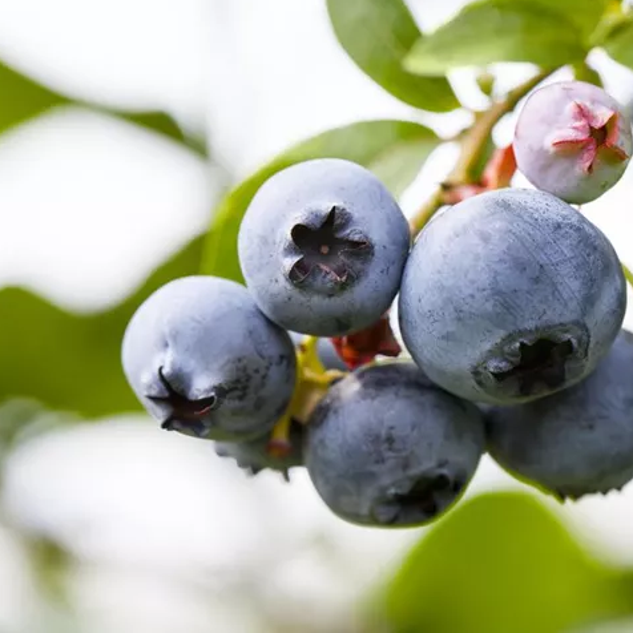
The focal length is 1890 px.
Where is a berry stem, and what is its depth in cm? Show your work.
Location: (474, 149)
Endpoints: (411, 237), (544, 69)
Span in pixels = √((544 - 411)² + (237 - 69)²) = 214 px
Actual span ≈ 1.7 cm
Distance = focal length · actual span / span in pixels = 1890 · 1.7 / 214 = 15.0 cm
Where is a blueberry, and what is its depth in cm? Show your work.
Location: (511, 298)
Endpoints: (402, 333), (617, 261)
Span in pixels = √((617 - 402)² + (333 - 261)²) = 227 px
Actual span ≈ 1.6 cm
Distance = focal length · actual span / span in pixels = 1890 · 1.6 / 227 = 13.3 cm
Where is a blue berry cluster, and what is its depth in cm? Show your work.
Location: (454, 325)
Endpoints: (130, 384), (625, 297)
Span in pixels = √((625 - 130)² + (384 - 297)²) = 503 px
Actual span ≈ 3.7 cm
Distance = focal length · actual span / span in pixels = 1890 · 3.7 / 503 = 13.9 cm
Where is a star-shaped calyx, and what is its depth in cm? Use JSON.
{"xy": [326, 250], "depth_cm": 13.6}
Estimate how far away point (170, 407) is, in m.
0.141
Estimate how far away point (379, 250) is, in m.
0.136
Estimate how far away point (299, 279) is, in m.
0.135
